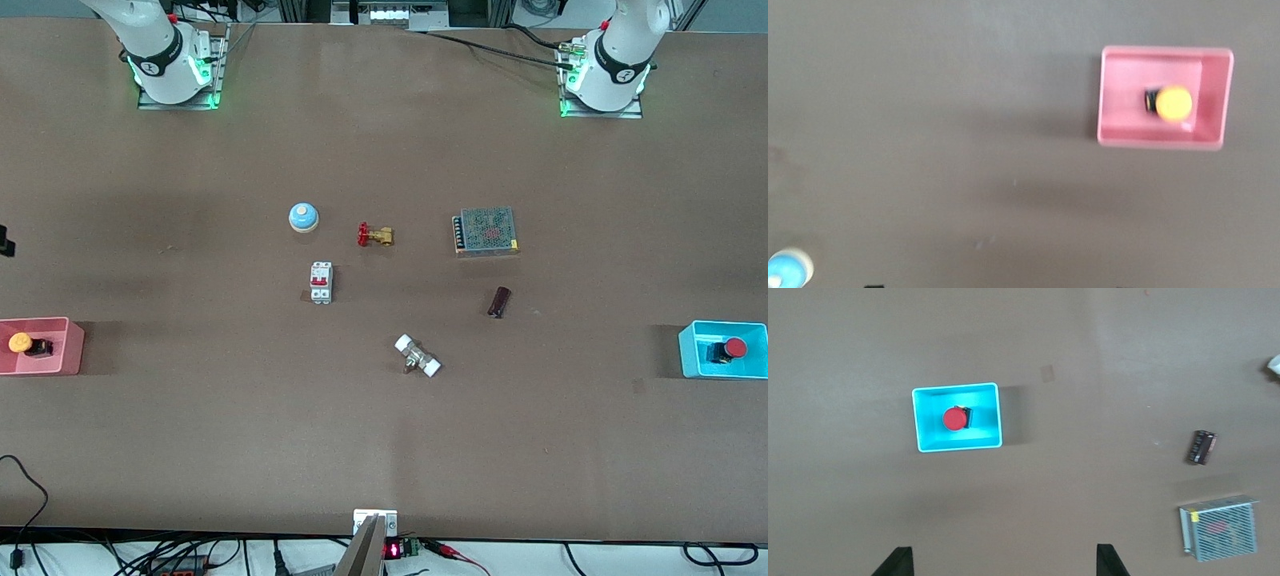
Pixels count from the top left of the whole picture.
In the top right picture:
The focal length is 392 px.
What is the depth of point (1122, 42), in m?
0.498
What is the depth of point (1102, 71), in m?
0.471
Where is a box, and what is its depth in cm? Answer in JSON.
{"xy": [1118, 93], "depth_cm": 51.1}
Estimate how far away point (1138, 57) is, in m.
0.499
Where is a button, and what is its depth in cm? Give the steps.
Location: (1172, 103)
Opposite edges: (1155, 103), (1192, 103)
Size in pixels = 1192 - 1155 = 37 px
True size: about 4.1 cm
Distance = focal length * true size / size in pixels = 392 * 4.1 / 37 = 43.4 cm
